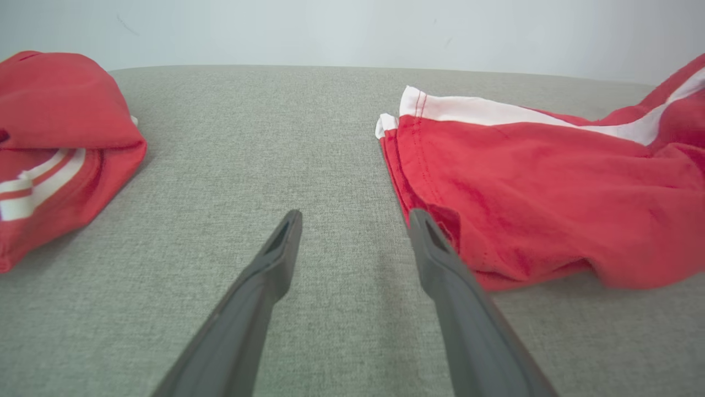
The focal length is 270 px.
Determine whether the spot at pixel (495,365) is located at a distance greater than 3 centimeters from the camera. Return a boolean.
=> true
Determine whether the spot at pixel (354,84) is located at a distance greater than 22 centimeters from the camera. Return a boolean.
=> true
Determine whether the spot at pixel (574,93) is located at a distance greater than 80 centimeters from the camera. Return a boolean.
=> false
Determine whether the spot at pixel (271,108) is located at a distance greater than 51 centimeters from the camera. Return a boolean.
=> false
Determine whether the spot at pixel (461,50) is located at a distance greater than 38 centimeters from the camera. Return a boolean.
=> true
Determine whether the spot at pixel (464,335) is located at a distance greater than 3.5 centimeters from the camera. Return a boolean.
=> true
